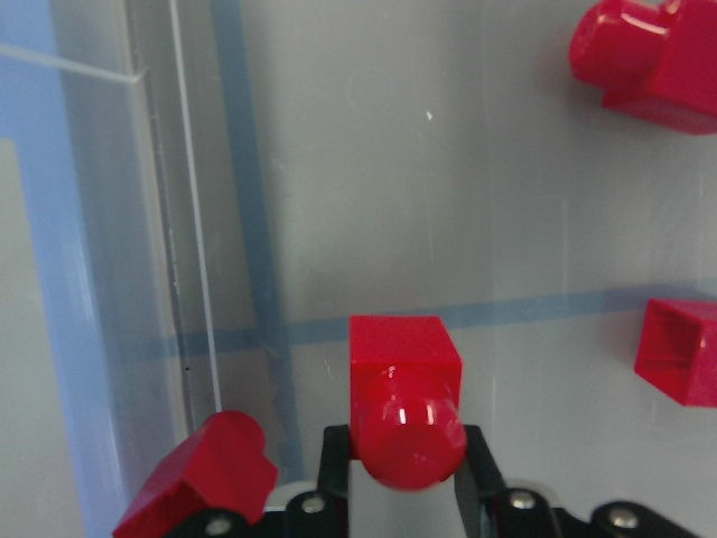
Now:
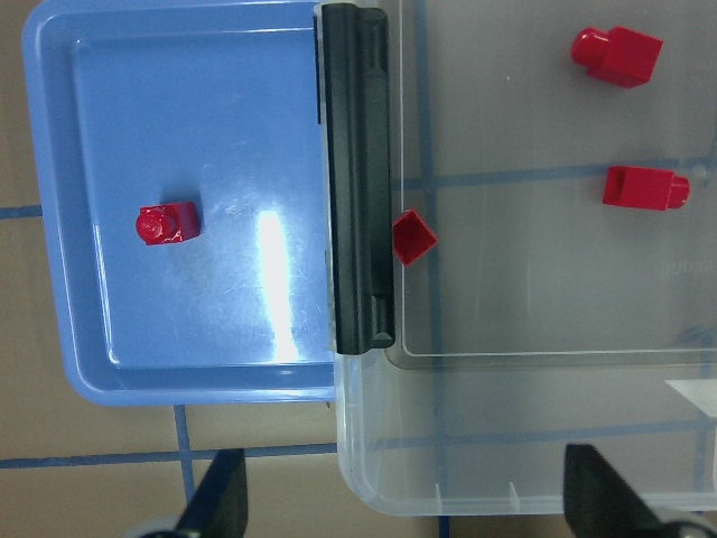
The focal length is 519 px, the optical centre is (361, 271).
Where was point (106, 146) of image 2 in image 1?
out of view
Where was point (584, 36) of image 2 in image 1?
[602, 19]
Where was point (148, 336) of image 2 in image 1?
out of view
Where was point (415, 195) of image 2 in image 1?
[242, 362]
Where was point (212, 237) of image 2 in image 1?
out of view
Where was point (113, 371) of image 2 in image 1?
out of view
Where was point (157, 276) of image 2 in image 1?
out of view
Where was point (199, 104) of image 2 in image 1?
out of view
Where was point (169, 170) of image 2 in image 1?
out of view
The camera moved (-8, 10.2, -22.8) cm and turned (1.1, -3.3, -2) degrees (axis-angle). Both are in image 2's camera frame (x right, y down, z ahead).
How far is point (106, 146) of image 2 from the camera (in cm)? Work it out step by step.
Same point in image 1: out of view, so can't triangulate
Depth ≈ 43.4 cm
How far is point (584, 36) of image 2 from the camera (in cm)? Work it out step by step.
Same point in image 1: (602, 19)
Lens distortion: small
Without the rotation = (602, 19) rotated by (-1.1, 3.3, 2) degrees = (646, 33)
Disparity in x = 646 − 584 = 62 px
Pixels from centre = 646 − 361 = 285 px
Depth = (focal length × move right − pixels from centre × move ahead) ÷ disparity = (519 × (-8) − 285 × (-22.8)) ÷ 62 = (-4152 − (-6498)) ÷ 62 = 2346 ÷ 62 = 37.8 cm
